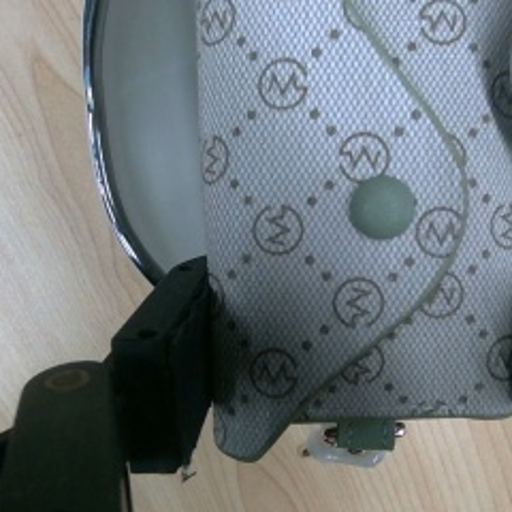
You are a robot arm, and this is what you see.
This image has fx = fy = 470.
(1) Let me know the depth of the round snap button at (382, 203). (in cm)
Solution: Approximately 7.9cm
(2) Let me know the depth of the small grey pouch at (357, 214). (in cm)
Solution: Approximately 8.0cm
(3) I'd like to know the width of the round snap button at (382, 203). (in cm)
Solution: Approximately 1.1cm
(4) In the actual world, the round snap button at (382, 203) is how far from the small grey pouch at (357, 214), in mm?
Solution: Approximately 5mm
